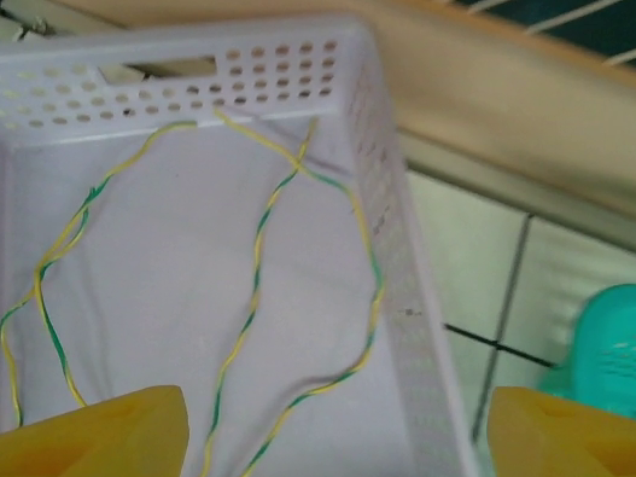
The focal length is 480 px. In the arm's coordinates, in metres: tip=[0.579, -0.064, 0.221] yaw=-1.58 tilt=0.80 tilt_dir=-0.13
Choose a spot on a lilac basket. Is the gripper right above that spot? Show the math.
Lilac basket: at (250, 69)
Spot straight below the gripper: (295, 401)
Error right in the picture ≈ -0.035 m
Error up in the picture ≈ 0.196 m
Picture right, in the arm's axes = (cos(yaw), sin(yaw)) = (cos(-1.58), sin(-1.58)) = (-0.009, -1.000)
Picture up, in the arm's axes = (-sin(yaw), cos(yaw)) = (1.000, -0.009)
Move = error right * picture right + error up * picture up = -0.035 * (-0.009, -1.000) + 0.196 * (1.000, -0.009) = (0.196, 0.033) m
Goal = tip + move = (0.579, -0.064) + (0.196, 0.033) = (0.775, -0.031) m
Distance to move = sqrt(0.196^2 + 0.033^2) = 0.199 m
Lined up (within 0.02 m)? 0.199 >= 0.02, so no
